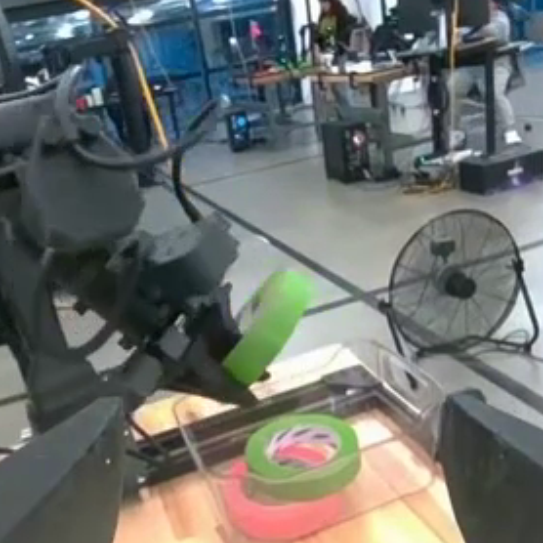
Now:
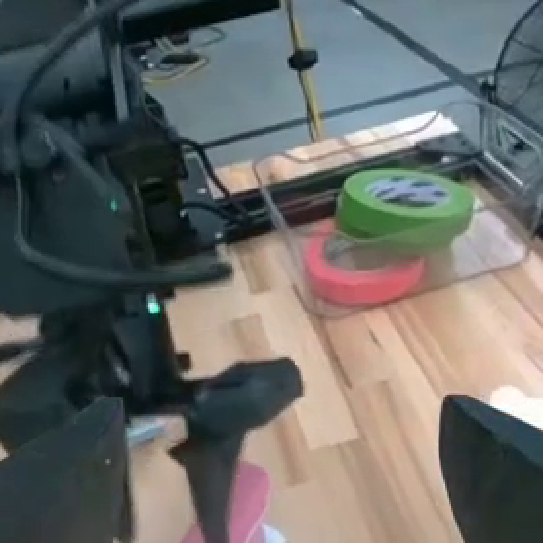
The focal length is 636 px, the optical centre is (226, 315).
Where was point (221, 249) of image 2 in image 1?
[144, 492]
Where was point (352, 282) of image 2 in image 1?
[272, 515]
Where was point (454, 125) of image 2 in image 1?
[354, 358]
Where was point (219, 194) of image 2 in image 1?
[139, 436]
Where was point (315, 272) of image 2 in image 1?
[236, 507]
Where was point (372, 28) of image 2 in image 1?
[278, 253]
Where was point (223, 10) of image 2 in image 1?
hidden
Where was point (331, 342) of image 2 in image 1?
out of view
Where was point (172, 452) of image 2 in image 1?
out of view
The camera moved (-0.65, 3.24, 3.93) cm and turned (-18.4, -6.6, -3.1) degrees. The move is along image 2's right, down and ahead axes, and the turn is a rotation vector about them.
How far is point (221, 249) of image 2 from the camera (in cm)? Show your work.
Same point in image 1: (144, 492)
Lens distortion: small
Without the rotation = (144, 492) rotated by (18.4, 6.6, 3.1) degrees = (216, 280)
Shift in y = 280 - 249 = 31 px
Pixels from centre = 280 - 315 = -35 px
Depth = (focal length * move down - pixels from centre * move ahead) / shift = (636 * 3.24 - (-35) * 3.93) / 31 = (2060.64 - (-137.55)) / 31 = 2198.19 / 31 = 70.9 cm
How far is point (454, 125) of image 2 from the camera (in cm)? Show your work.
Same point in image 1: (354, 358)
Lens distortion: small
Without the rotation = (354, 358) rotated by (18.4, 6.6, 3.1) degrees = (441, 158)
Shift in y = 158 - 125 = 33 px
Pixels from centre = 158 - 315 = -157 px
Depth = (focal length * move down - pixels from centre * move ahead) / shift = (636 * 3.24 - (-157) * 3.93) / 33 = (2060.64 - (-617.01)) / 33 = 2677.65 / 33 = 81.1 cm
